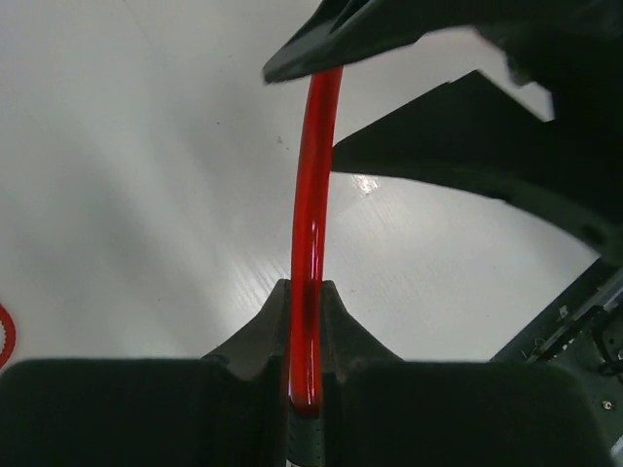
Is the distance from the camera to the point at [528, 341] smaller than the distance from the camera to the point at [141, 99]?
[a] No
[b] Yes
Answer:
[a] No
I'm checking: the point at [115, 41] further than 50cm from the camera?
[a] Yes
[b] No
Answer:
[b] No
Depth of the point at [212, 100] from the viewer?
[a] 3.8cm
[b] 28.4cm
[c] 14.5cm
[d] 7.4cm
Answer:
[b] 28.4cm
So how far away from us is the point at [48, 119] in this picture?
[a] 13.1cm
[b] 3.5cm
[c] 6.8cm
[d] 25.2cm
Answer:
[d] 25.2cm
Straight-line distance, the point at [528, 341] to the point at [115, 41]?
[a] 21.3cm
[b] 181.7cm
[c] 89.0cm
[d] 43.6cm
Answer:
[d] 43.6cm
